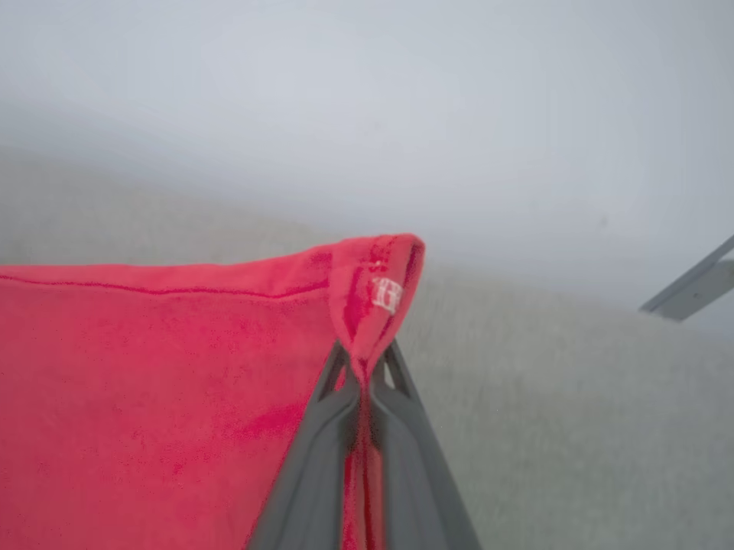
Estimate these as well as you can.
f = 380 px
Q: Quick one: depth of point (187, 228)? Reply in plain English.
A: Close to 299 mm.
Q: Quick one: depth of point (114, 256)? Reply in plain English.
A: Close to 281 mm.
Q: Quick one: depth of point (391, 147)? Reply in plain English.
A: Close to 341 mm.
